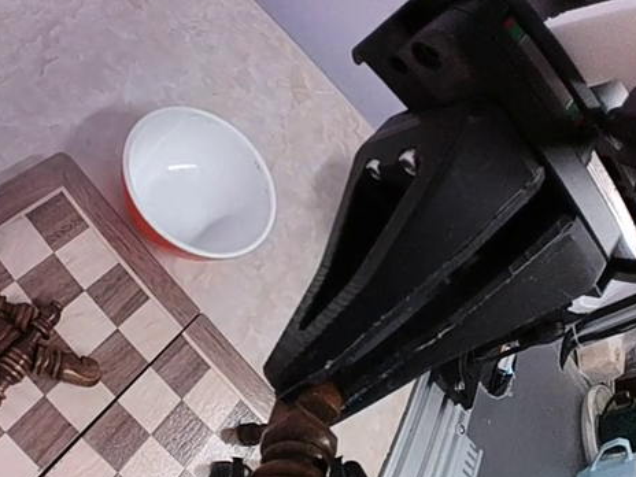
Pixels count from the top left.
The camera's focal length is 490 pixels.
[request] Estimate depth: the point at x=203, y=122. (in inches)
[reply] 13.4 inches
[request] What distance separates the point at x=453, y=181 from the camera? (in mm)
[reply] 95 millimeters
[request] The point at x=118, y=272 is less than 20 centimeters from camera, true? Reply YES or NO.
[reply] NO
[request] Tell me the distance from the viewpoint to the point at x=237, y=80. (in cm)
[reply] 47.3 centimeters
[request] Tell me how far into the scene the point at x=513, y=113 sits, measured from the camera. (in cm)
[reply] 9.3 centimeters
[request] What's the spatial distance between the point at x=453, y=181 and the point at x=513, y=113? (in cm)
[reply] 2.0 centimeters
